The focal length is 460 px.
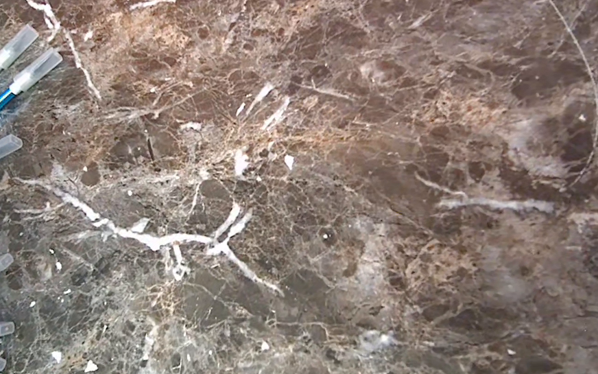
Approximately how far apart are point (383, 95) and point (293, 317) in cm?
12.3

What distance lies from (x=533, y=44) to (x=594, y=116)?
1.76 inches

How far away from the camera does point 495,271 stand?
0.719 ft

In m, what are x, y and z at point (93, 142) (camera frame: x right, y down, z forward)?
(-0.149, -0.030, 0.319)

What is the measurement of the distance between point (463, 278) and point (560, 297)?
0.125ft

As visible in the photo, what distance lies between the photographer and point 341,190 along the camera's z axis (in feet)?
0.829

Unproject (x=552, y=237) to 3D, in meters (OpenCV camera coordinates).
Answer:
(0.111, 0.021, 0.217)

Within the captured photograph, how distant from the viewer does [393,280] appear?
23.0 cm

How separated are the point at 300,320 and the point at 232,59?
6.46 inches

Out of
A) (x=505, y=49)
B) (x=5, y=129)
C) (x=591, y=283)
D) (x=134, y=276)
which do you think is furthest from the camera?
(x=5, y=129)

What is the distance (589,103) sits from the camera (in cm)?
23.1

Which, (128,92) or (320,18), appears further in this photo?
(128,92)

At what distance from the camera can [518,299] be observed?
0.697 ft

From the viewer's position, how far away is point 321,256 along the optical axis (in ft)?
0.800

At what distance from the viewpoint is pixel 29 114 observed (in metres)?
0.349

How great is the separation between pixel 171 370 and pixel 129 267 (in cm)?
6.7

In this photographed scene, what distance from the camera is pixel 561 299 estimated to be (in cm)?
20.8

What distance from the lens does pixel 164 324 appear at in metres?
0.257

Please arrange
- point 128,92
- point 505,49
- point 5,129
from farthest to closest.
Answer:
point 5,129
point 128,92
point 505,49

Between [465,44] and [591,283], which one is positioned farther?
[465,44]

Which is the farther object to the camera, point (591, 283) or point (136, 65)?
point (136, 65)

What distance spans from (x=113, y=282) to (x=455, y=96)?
22.1 cm

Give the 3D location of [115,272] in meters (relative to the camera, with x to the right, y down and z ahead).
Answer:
(-0.116, 0.051, 0.278)
